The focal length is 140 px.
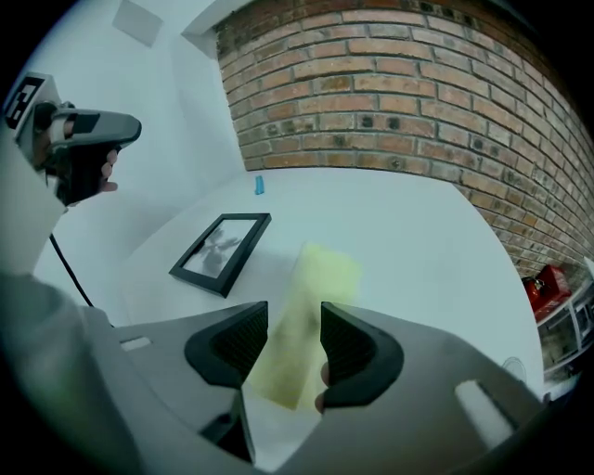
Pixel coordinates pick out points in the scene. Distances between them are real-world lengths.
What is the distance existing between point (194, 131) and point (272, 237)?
511mm

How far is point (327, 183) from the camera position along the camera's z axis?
1.116 feet

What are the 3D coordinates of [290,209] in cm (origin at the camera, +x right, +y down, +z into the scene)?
(-0.8, -5.0, 26.6)

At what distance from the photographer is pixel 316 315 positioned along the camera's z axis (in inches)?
4.66

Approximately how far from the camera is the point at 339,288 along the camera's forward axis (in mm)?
131

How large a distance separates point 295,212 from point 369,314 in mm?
204

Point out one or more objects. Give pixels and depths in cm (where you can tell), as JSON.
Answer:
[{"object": "folded yellow cloth", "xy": [319, 270]}, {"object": "teal strip", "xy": [260, 185], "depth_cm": 39.1}]

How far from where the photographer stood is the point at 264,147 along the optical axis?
0.495 metres

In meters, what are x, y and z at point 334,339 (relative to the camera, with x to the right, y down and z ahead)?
(0.027, 0.072, 0.081)

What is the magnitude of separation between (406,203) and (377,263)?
17.5 centimetres

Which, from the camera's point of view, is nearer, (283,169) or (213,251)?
(213,251)

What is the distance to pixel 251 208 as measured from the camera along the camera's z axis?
0.971 feet

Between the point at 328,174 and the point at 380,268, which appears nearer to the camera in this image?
the point at 380,268

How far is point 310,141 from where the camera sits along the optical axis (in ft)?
1.373

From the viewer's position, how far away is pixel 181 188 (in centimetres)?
39.1

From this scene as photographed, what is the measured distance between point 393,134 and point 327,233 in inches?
15.31

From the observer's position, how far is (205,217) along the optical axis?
11.96 inches

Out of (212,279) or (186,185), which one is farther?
(186,185)
